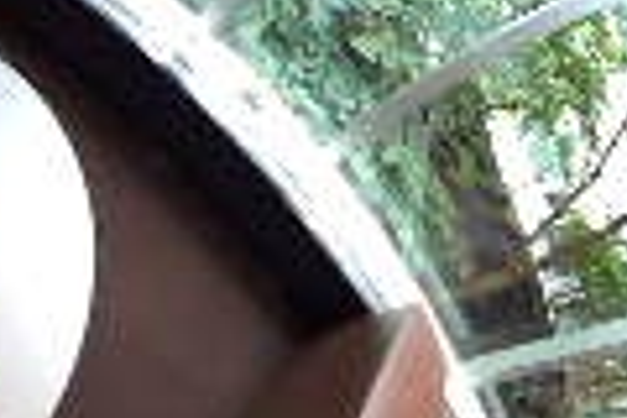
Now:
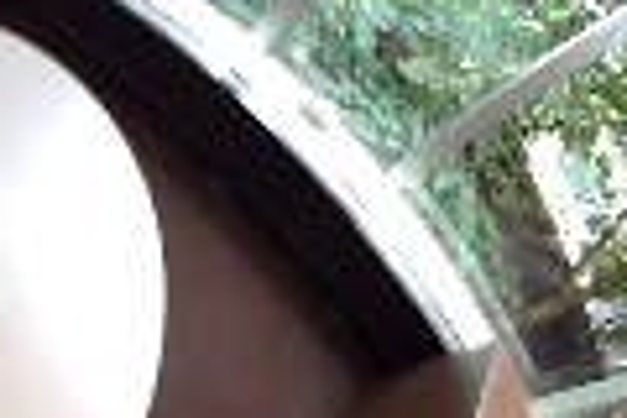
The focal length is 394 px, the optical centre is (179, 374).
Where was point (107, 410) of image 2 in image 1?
[49, 344]
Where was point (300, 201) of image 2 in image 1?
[236, 174]
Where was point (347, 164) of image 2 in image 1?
[284, 141]
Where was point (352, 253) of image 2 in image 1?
[282, 223]
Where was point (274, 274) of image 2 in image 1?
[212, 241]
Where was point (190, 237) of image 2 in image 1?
[135, 211]
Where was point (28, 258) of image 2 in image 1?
out of view
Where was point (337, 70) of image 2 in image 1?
[285, 47]
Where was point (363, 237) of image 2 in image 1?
[291, 209]
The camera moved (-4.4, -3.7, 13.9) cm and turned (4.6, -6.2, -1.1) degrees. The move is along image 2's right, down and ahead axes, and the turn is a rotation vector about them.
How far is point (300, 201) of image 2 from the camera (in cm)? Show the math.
In image 1: (236, 174)
Lens distortion: too large to triangulate
Estimated depth: about 130.6 cm
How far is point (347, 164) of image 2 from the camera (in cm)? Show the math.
In image 1: (284, 141)
Lens distortion: too large to triangulate
Estimated depth: about 125.2 cm
